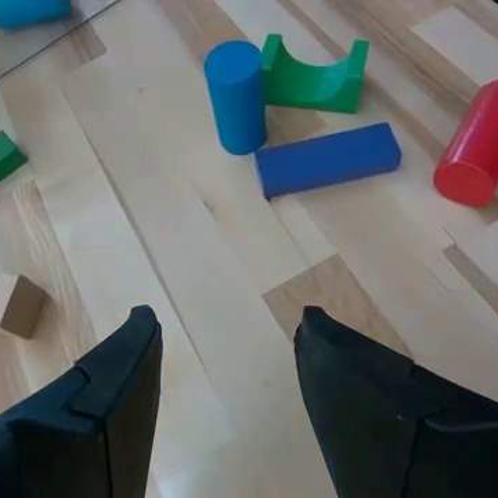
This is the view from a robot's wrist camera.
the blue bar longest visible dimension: 75 mm
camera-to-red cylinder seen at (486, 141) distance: 216 mm
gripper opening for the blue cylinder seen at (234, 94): 28 mm
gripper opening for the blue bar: 28 mm
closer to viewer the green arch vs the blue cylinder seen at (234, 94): the blue cylinder
